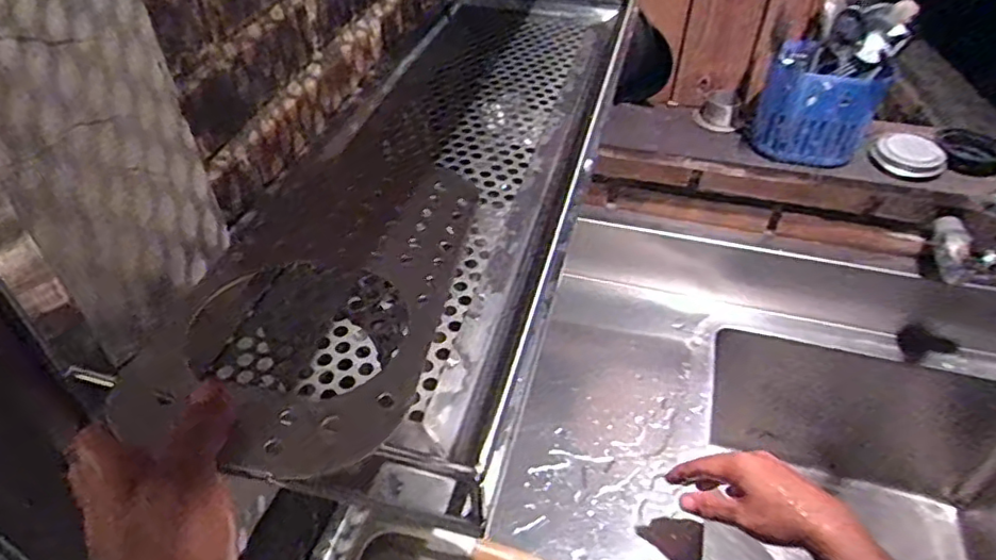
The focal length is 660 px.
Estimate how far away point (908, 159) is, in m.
0.846
